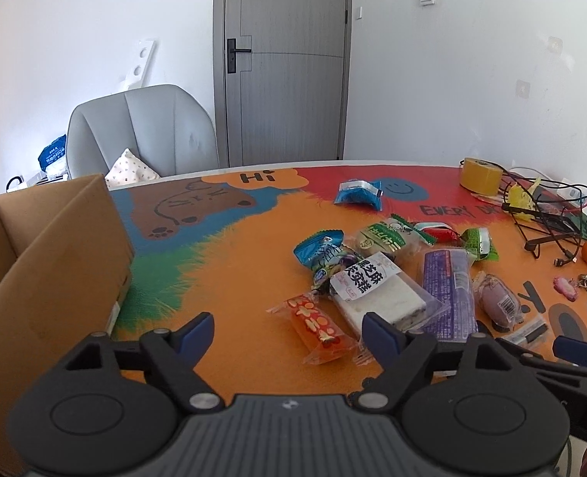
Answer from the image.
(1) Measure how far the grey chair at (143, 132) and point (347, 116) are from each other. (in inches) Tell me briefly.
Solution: They're about 56.3 inches apart.
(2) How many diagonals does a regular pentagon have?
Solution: A regular pentagon has five diagonals.
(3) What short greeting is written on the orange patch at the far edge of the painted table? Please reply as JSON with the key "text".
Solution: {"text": "HI"}
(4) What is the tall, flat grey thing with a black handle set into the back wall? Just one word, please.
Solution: Door
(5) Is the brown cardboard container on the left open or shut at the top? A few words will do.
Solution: Open at the top
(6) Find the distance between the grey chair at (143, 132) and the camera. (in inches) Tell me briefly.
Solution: Somewhere near 29.4 inches.
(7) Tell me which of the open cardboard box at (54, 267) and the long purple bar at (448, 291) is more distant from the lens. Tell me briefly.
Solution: The long purple bar, I'd say.
